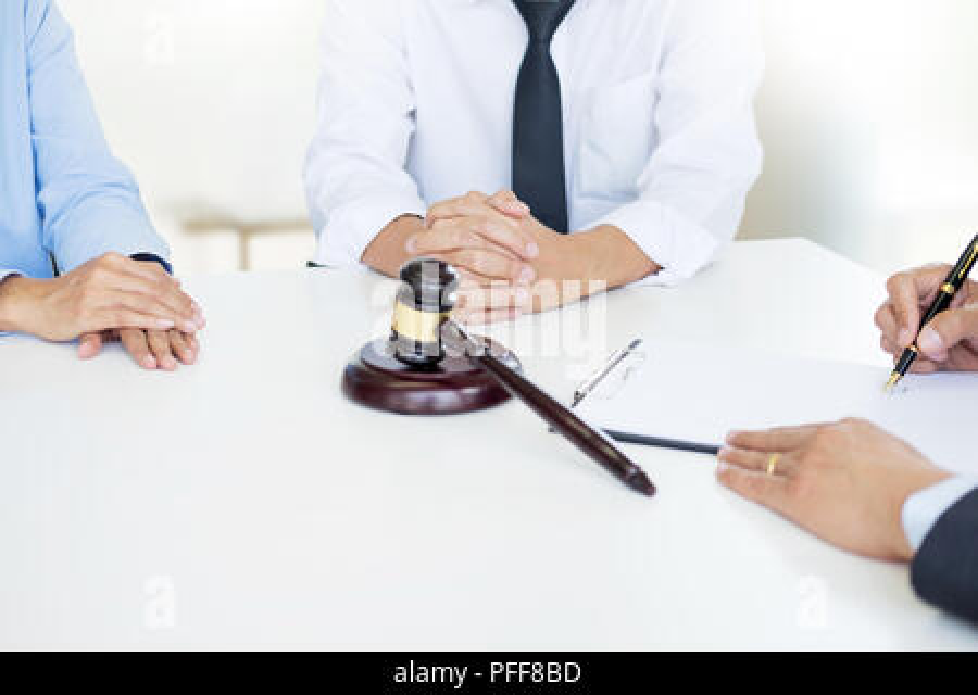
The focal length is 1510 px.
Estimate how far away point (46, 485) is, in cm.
88.4
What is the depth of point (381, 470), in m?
0.899
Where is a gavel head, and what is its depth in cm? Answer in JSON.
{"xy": [422, 311], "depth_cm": 97.5}
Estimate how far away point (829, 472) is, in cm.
84.6
